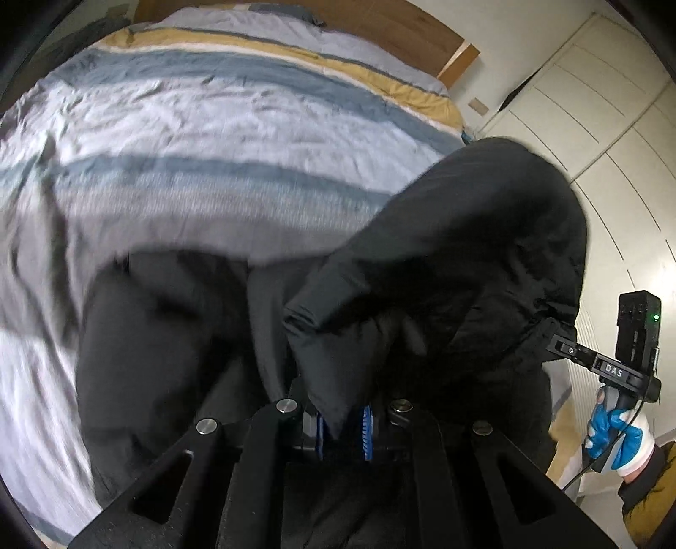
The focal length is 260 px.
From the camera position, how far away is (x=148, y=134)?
25.4 centimetres

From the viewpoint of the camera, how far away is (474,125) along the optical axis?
1.439 meters

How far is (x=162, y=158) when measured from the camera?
0.250 m

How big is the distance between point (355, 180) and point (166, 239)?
0.299 metres

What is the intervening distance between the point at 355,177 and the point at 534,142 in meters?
1.557

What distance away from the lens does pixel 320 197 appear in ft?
1.115

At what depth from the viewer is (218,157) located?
0.293 metres

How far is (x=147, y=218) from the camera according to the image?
8.33 inches

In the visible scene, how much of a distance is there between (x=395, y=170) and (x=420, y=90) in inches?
32.28

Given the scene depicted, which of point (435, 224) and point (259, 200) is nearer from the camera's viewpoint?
point (435, 224)

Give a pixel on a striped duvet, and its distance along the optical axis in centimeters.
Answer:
(219,139), 30.8 centimeters

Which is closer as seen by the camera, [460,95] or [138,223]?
[138,223]

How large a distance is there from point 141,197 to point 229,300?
0.202 meters

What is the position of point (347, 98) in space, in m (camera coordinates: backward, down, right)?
(-0.592, -0.535, 0.010)

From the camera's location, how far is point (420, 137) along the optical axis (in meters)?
0.681

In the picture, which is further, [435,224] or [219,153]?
[219,153]

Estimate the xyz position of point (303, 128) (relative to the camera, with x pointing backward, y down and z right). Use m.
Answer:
(-0.413, -0.297, -0.075)

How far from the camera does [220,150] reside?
0.300 metres
